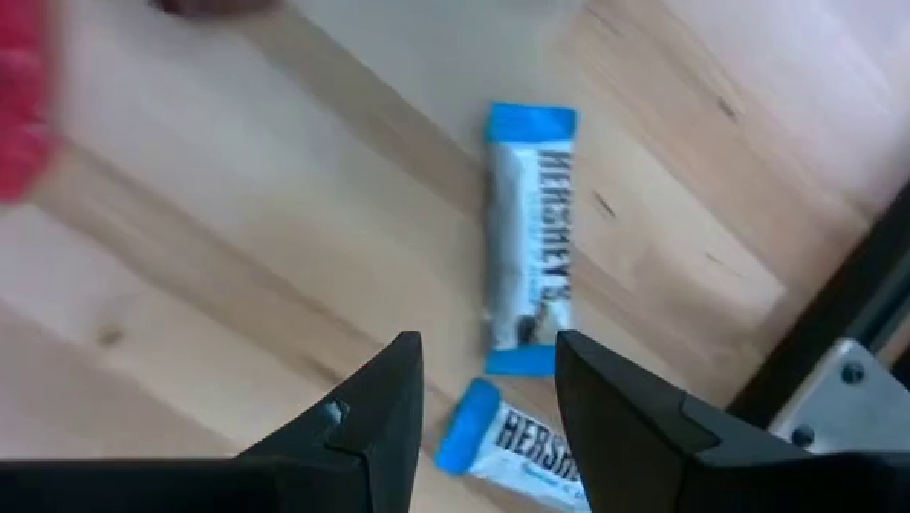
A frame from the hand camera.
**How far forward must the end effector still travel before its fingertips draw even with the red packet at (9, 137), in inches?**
Along where the gripper points, the separation between its tips and the red packet at (9, 137) is 2.2 in.

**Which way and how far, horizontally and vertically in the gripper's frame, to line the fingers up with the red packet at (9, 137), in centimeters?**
The alignment correction needed for the red packet at (9, 137) in the gripper's frame is 14.3 cm left and 4.2 cm up.

